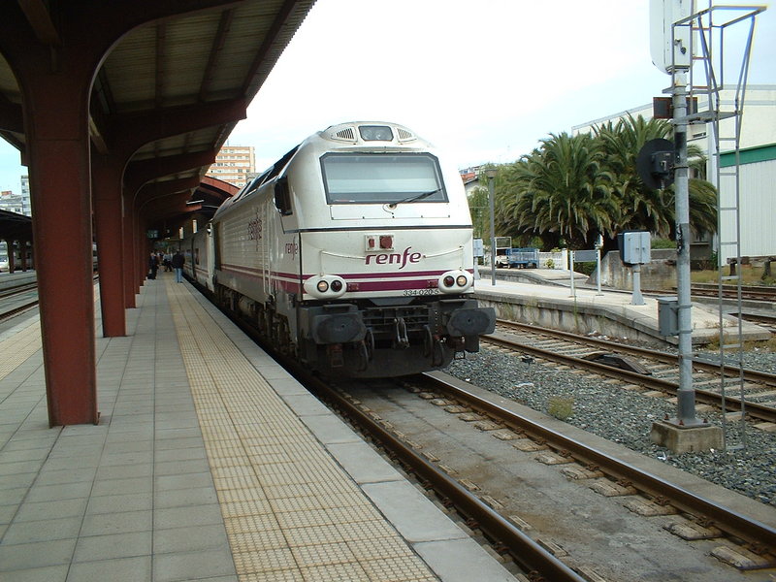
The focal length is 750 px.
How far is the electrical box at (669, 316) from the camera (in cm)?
695.7
